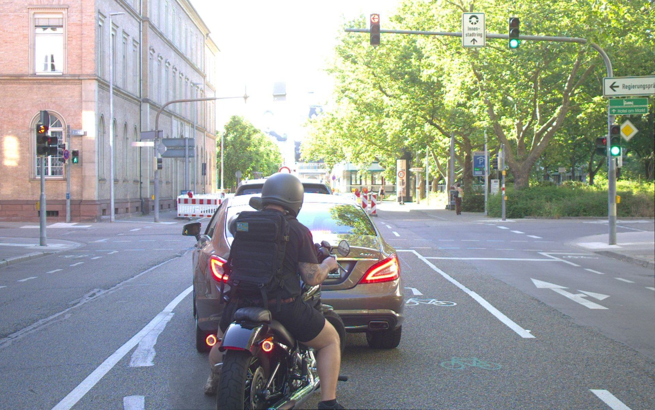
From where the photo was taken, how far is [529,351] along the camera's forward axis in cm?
1084

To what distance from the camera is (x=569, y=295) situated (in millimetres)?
16709

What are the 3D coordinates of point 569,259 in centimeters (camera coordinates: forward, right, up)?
(2517, 526, -126)

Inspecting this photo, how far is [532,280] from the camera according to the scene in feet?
63.0

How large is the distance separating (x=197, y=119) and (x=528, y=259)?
54685 mm

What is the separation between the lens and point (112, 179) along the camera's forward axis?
4968 centimetres

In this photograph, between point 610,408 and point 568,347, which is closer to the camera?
point 610,408

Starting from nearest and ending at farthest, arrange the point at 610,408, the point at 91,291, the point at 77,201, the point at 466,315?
1. the point at 610,408
2. the point at 466,315
3. the point at 91,291
4. the point at 77,201

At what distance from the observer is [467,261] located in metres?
24.0

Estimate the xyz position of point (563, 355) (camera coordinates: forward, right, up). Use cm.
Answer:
(1058, 215, -139)

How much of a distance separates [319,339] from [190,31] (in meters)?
70.2

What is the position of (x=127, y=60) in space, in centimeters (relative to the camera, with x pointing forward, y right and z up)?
(5383, -913, 640)

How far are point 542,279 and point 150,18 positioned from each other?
43923 millimetres

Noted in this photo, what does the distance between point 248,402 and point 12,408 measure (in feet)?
8.21

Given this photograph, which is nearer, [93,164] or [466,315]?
[466,315]

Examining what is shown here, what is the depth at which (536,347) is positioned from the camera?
1115cm

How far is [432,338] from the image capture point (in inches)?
461

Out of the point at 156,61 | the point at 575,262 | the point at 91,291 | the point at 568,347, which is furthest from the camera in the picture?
the point at 156,61

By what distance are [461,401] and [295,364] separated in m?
1.77

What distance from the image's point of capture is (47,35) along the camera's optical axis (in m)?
48.5

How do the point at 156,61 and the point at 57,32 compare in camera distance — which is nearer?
the point at 57,32

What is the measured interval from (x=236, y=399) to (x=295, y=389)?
626mm

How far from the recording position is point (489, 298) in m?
15.9
